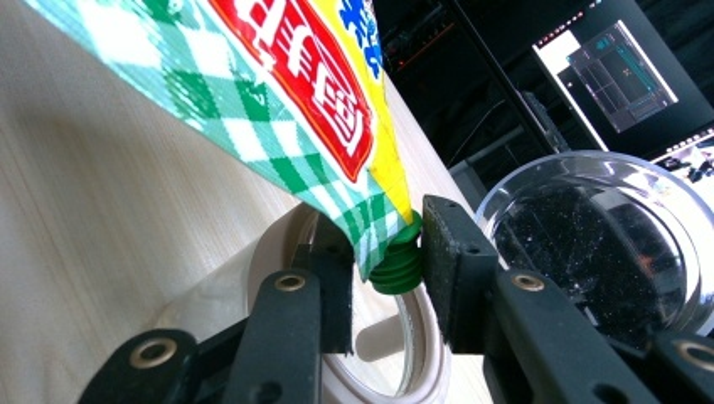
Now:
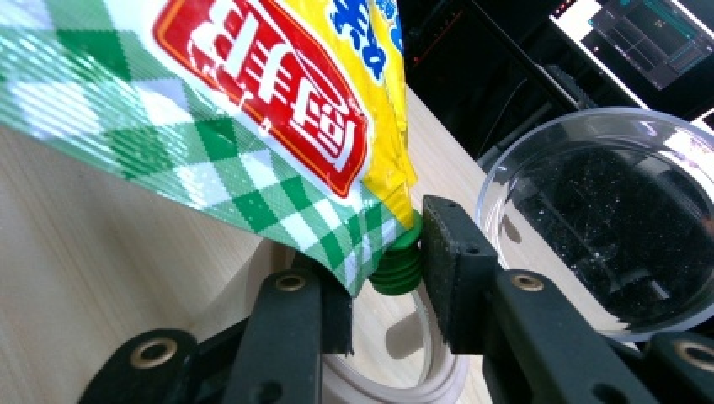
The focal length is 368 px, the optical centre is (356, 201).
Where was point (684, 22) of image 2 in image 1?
[647, 75]
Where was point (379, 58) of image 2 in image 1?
moved
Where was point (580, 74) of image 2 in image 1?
[551, 106]
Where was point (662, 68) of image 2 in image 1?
[623, 113]
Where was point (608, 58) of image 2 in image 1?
[579, 95]
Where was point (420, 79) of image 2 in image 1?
[403, 83]
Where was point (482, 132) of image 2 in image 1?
[453, 144]
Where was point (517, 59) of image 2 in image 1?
[499, 81]
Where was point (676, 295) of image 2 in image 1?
[641, 331]
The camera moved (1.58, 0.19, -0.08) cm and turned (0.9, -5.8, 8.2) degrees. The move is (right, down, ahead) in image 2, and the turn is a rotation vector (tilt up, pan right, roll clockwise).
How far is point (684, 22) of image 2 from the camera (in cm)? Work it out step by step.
Same point in image 1: (647, 75)
Lens distortion: small
With the camera's turn undone = (647, 75) rotated by (-0.9, 5.8, -8.2) degrees = (687, 24)
Shift in x = 687 - 684 = 3 px, too small to triangulate
Depth by eye: about 125.0 cm
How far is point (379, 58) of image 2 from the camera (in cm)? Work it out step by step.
Same point in image 1: it moved, so can't triangulate
Depth by eye: about 8.7 cm
